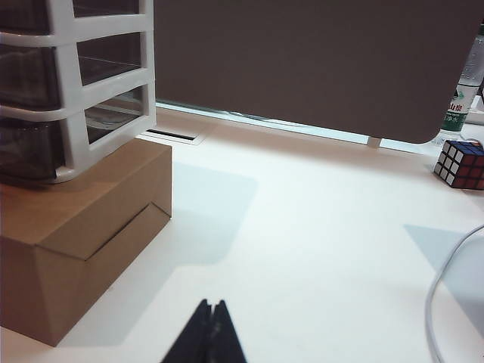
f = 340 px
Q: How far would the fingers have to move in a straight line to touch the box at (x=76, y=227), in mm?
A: 175 millimeters.
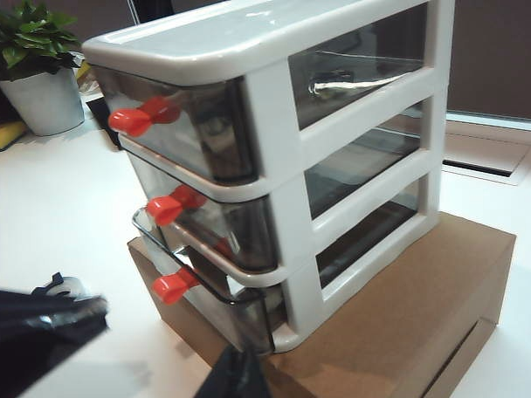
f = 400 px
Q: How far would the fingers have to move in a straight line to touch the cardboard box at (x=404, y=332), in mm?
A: 144 millimeters.
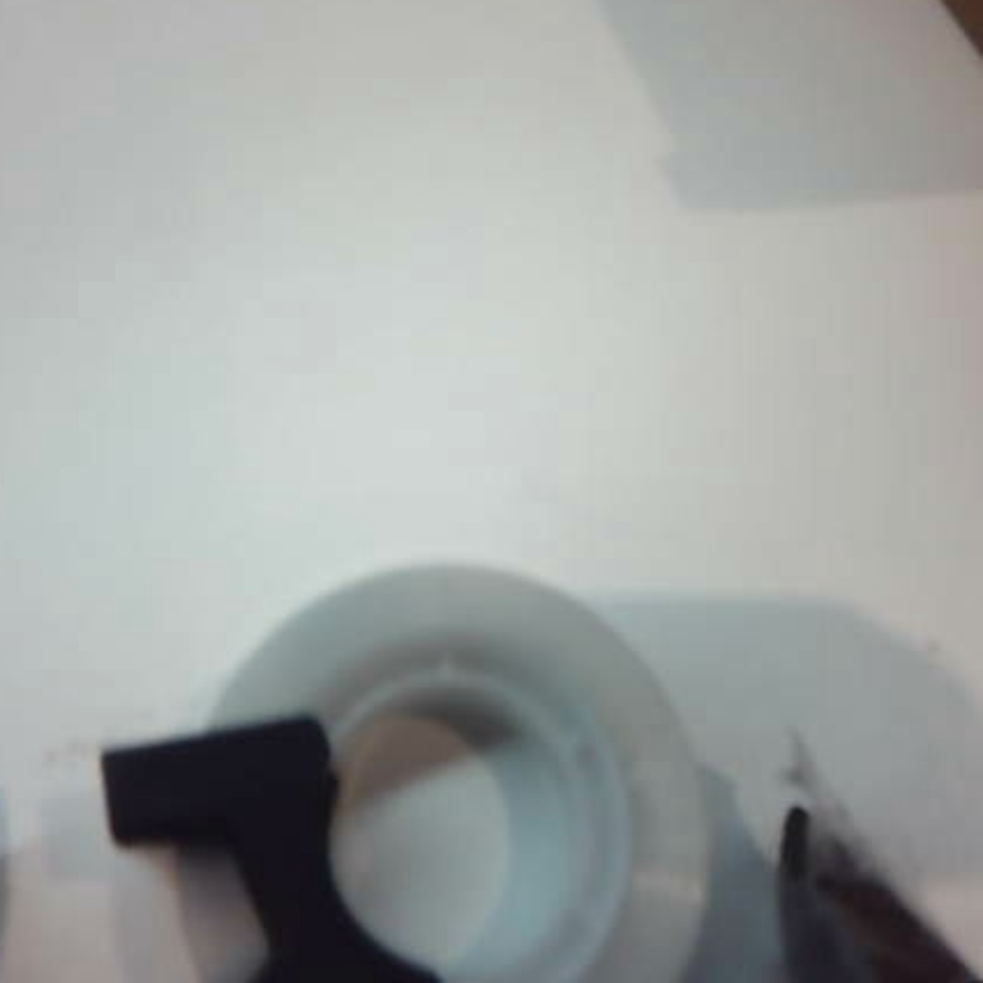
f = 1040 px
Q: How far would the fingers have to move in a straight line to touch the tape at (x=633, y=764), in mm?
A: 28 millimeters.
